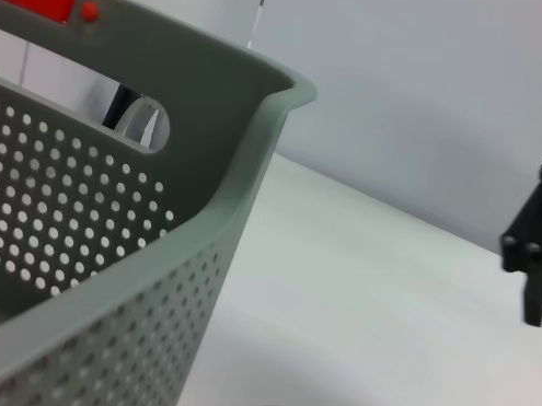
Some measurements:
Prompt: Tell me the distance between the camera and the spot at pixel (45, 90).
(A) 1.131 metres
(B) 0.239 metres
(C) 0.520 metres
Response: C

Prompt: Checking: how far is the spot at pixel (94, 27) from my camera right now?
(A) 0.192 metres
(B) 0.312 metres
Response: B

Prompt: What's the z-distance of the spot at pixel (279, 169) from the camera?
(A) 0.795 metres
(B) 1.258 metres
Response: A

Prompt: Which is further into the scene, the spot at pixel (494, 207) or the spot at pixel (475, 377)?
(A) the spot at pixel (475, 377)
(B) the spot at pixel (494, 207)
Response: B

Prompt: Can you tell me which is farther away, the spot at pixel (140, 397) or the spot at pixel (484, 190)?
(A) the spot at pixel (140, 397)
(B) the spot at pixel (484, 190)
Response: B

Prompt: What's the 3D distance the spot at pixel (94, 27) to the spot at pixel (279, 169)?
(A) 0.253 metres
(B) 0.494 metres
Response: B

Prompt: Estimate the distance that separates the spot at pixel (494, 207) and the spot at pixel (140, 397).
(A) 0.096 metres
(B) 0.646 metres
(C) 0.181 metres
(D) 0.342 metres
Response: B

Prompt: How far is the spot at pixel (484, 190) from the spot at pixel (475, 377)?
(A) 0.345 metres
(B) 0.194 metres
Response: A

